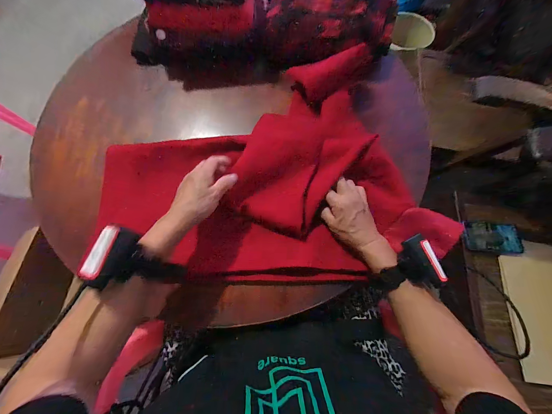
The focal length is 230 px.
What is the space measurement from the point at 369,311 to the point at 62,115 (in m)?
0.727

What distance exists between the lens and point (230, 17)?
0.484 meters

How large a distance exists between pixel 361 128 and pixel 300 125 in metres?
0.114

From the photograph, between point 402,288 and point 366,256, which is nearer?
point 402,288

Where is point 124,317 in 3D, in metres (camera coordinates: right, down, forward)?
(-0.187, 0.136, 0.290)

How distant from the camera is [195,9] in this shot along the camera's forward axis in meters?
0.472

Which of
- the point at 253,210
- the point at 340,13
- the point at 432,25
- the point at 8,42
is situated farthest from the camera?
the point at 8,42

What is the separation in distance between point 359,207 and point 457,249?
17.47 inches

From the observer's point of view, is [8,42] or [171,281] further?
[8,42]

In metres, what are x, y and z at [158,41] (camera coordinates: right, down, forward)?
(-0.257, -0.361, 0.512)

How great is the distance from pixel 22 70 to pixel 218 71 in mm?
1857

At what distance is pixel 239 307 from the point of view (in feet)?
1.249

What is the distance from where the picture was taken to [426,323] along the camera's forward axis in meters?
0.303

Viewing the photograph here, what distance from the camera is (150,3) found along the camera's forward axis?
470 millimetres

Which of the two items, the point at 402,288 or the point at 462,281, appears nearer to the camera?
the point at 402,288

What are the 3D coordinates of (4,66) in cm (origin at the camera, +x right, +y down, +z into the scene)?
(-165.2, -85.6, 142.8)

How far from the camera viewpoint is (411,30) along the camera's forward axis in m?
0.956

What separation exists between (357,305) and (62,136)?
66.9 centimetres

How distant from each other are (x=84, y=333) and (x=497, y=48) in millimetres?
1157

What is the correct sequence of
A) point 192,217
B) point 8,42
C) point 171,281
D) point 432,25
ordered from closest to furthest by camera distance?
1. point 192,217
2. point 171,281
3. point 432,25
4. point 8,42

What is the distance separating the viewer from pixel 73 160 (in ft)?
1.529

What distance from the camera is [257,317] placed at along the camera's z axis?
37.8cm

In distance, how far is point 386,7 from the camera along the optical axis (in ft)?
1.611
